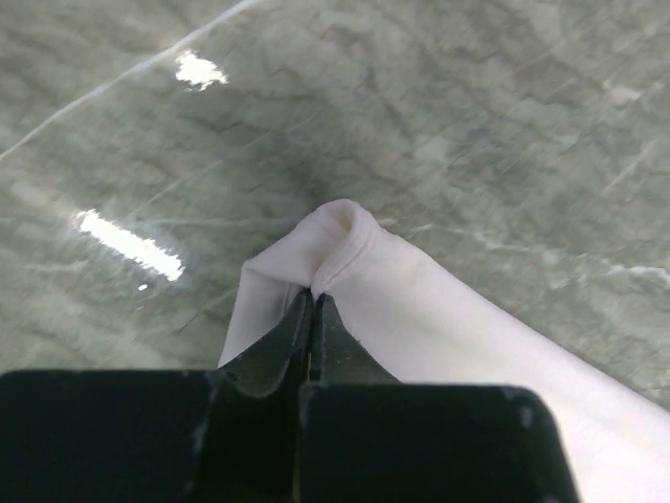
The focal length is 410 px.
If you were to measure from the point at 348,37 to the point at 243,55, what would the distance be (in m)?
0.033

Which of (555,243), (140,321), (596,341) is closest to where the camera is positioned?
(140,321)

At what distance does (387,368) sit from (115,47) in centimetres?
14.6

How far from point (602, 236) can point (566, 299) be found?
0.030 metres

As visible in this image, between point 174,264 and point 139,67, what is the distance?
0.062 m

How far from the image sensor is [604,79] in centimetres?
14.9

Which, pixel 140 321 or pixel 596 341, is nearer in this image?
pixel 140 321

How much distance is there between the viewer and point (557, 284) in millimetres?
174

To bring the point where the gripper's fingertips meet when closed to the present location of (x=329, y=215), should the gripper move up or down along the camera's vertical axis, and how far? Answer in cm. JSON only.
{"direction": "up", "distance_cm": 3.1}

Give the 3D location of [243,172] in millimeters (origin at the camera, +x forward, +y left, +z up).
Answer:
(135, 30, 27)

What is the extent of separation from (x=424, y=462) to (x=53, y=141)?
0.453 ft

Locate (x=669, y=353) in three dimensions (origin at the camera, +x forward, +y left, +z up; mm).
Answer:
(201, -167, -49)

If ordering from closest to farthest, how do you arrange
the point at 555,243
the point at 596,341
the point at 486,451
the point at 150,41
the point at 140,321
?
the point at 486,451 → the point at 150,41 → the point at 140,321 → the point at 555,243 → the point at 596,341

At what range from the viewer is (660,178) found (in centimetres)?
16.8

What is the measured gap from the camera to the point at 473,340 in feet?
0.565

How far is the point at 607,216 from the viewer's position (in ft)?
0.553

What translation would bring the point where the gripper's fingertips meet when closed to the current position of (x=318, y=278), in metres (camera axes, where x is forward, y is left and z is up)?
(0.000, -0.001, 0.009)

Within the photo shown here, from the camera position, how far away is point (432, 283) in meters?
0.160

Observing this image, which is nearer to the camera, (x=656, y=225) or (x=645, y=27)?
(x=645, y=27)

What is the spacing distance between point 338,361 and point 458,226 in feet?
0.298

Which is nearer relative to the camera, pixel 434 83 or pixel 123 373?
pixel 123 373

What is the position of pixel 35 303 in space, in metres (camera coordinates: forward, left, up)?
(0.135, 0.099, -0.016)

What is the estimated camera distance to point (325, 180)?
14.1 centimetres

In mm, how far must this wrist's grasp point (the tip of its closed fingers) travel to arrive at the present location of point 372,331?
28

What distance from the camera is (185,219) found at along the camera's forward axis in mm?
136

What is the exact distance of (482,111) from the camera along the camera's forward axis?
0.144 meters

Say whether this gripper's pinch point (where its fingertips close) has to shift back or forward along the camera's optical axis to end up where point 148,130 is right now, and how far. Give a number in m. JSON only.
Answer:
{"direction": "back", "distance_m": 0.024}
